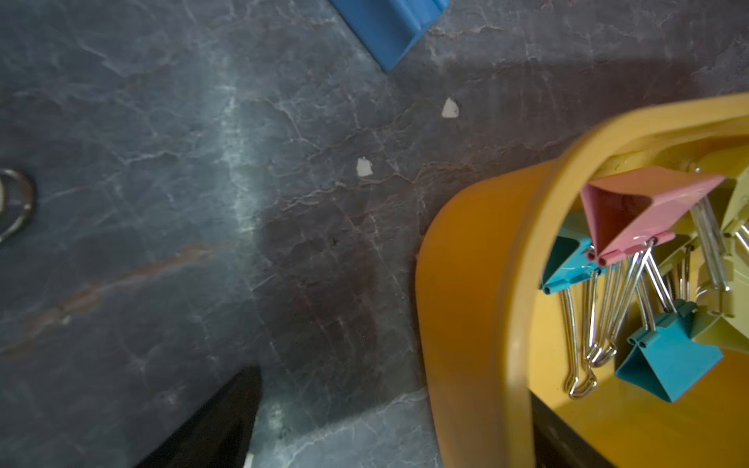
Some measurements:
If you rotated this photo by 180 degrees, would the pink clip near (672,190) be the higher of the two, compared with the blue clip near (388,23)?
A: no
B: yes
B
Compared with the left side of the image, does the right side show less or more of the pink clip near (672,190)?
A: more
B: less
A
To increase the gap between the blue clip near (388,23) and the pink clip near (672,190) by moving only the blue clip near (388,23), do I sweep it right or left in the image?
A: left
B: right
A
